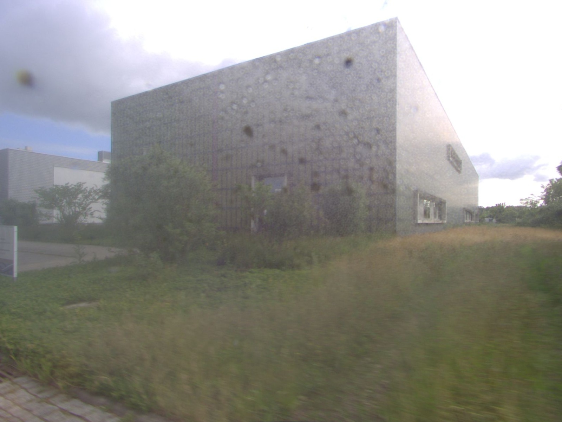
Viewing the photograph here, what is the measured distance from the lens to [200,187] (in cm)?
906

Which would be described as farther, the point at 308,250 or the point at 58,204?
the point at 58,204

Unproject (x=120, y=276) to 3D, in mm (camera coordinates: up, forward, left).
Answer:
(-1306, 7185, 3328)

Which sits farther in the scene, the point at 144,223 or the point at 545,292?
the point at 144,223

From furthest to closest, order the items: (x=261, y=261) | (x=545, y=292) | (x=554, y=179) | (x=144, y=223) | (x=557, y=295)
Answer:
1. (x=554, y=179)
2. (x=144, y=223)
3. (x=261, y=261)
4. (x=545, y=292)
5. (x=557, y=295)

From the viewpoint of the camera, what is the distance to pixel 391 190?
635 inches

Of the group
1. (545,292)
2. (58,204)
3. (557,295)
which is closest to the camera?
(557,295)

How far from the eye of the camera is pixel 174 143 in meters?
24.5

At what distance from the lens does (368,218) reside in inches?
654

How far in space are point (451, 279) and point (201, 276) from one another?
225 inches

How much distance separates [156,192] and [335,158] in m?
10.9

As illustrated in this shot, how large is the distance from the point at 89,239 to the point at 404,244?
15.5 metres

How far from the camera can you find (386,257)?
31.9 ft

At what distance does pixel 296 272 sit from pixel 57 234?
17.2 metres

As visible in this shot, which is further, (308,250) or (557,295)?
(308,250)

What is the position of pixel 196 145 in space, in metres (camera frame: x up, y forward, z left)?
(4.19, 23.26, 5.61)

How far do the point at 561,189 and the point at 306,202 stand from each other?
214 feet

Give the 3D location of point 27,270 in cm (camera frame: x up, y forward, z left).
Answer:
(-153, 934, 677)

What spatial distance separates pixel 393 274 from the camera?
7388 mm

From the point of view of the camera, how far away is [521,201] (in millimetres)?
61718

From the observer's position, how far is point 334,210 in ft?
45.1

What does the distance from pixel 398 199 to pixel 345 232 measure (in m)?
4.20

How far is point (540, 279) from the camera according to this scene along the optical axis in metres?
7.61
